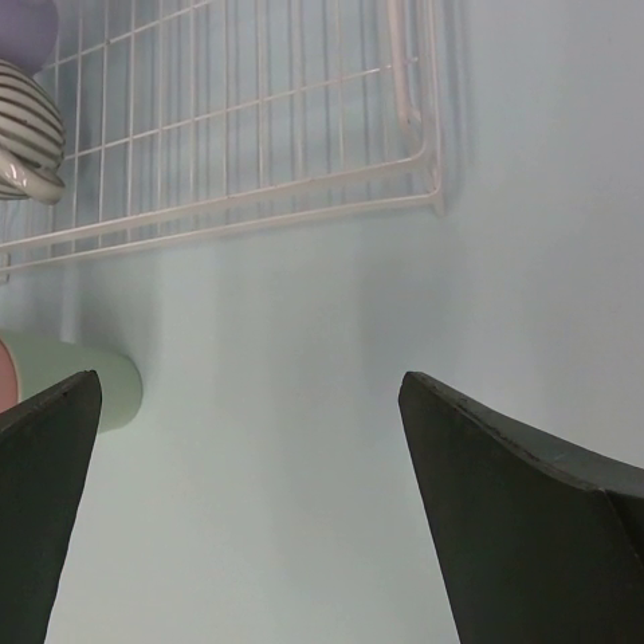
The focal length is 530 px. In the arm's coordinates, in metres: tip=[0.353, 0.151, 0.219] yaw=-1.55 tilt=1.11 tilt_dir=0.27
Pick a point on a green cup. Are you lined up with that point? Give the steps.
Green cup: pixel (46, 361)
Spot straight below the gripper: (398, 397)
Offset right in the image ≈ -0.182 m
Offset up in the image ≈ 0.023 m
Image right, in the arm's axes = (cos(yaw), sin(yaw)) = (cos(-1.55), sin(-1.55)) = (0.021, -1.000)
Image up, in the arm's axes = (-sin(yaw), cos(yaw)) = (1.000, 0.021)
Move = offset right × image right + offset up × image up = -0.182 × (0.021, -1.000) + 0.023 × (1.000, 0.021) = (0.019, 0.182) m
Goal = tip + move = (0.353, 0.151) + (0.019, 0.182) = (0.372, 0.333) m
Distance to move = √(0.019² + 0.182²) = 0.183 m
Lined up (within 0.02 m)? 0.183 ≥ 0.02, so no
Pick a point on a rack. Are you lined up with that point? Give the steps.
Rack: pixel (222, 117)
Spot straight below the gripper: (398, 397)
Offset right in the image ≈ -0.117 m
Offset up in the image ≈ 0.211 m
Image right, in the arm's axes = (cos(yaw), sin(yaw)) = (cos(-1.55), sin(-1.55)) = (0.021, -1.000)
Image up, in the arm's axes = (-sin(yaw), cos(yaw)) = (1.000, 0.021)
Move = offset right × image right + offset up × image up = -0.117 × (0.021, -1.000) + 0.211 × (1.000, 0.021) = (0.209, 0.121) m
Goal = tip + move = (0.353, 0.151) + (0.209, 0.121) = (0.562, 0.272) m
Distance to move = √(0.209² + 0.121²) = 0.241 m
Lined up (within 0.02 m)? 0.241 ≥ 0.02, so no
